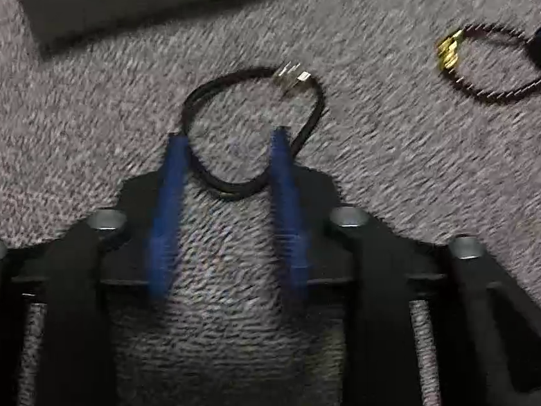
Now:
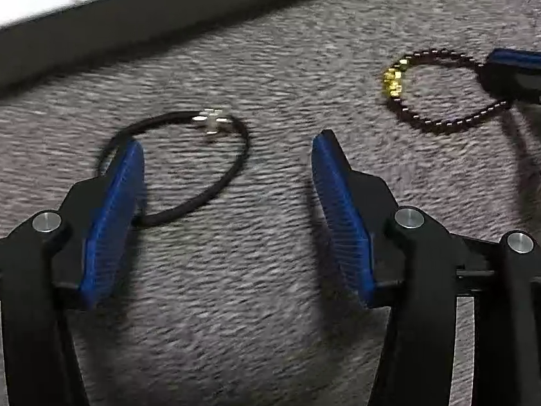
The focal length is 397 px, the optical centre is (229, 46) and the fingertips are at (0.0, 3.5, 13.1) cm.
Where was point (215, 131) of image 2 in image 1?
[292, 86]
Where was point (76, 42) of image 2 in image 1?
out of view
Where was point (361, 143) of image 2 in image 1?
[426, 106]
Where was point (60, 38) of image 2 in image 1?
out of view
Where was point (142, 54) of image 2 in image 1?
[210, 12]
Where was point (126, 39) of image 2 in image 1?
out of view
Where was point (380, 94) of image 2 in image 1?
[439, 62]
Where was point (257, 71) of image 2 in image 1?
[327, 33]
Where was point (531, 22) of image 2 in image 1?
out of view
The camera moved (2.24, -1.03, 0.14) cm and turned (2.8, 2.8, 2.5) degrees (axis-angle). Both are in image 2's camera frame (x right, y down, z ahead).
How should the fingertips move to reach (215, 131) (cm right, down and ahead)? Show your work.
Same point in image 1: (292, 86)
Lens distortion: small
Corrected for the turn = (292, 86) rotated by (-2.8, -2.8, -2.5) degrees = (275, 103)
Disparity in x = 275 - 215 = 60 px
Pixels from centre = 275 - 229 = 46 px
Depth = (focal length * move right - pixels from centre * move ahead) / disparity = (397 * 2.24 - 46 * 0.14) / 60 = (889.28 - 6.44) / 60 = 882.84 / 60 = 14.7 cm
Right of the camera = (x - centre x) * depth / focal length = (215 - 229) * 14.7 / 397 = -0.5 cm
Down from the camera = (y - centre y) * depth / focal length = (131 - 46) * 14.7 / 397 = 3.1 cm
Offset = (right, down, depth) - fingertips = (-0.5, 3.1, 14.7) - (0.0, 3.5, 13.1) = (-0.5, -0.4, 1.6) cm
Would the fingertips close on that exact spot? no
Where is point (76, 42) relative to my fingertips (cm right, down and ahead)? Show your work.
Same point in image 1: out of view, so can't triangulate
Depth by eye ≈ 15.4 cm
Right of the camera ≈ -6.3 cm
Down from the camera ≈ -0.1 cm
Offset = (right, down, depth) - fingertips = (-6.3, -0.1, 15.4) - (0.0, 3.5, 13.1) = (-6.3, -3.6, 2.3) cm
Would the fingertips close on that exact spot? no
